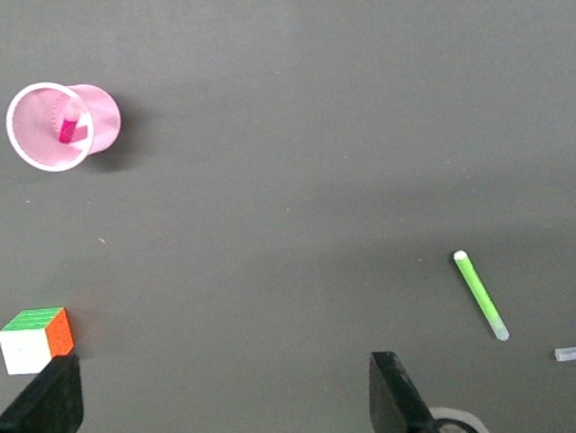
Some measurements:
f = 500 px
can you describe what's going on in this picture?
a pink cup lies on its side on a plain grey surface, with a magenta-tipped object inside it. a puzzle cube sits at the lower left and a bright green marker lies on the right. two black gripper fingers poke in from the bottom edge.
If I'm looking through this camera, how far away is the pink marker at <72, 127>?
54.8 centimeters or so.
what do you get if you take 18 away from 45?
taking 18 away from 45 leaves 27.
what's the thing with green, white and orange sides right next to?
the left black gripper finger
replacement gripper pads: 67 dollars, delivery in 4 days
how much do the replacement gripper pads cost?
67 dollars
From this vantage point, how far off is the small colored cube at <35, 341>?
It's roughly 59.3 centimeters from the lens.
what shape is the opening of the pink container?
round
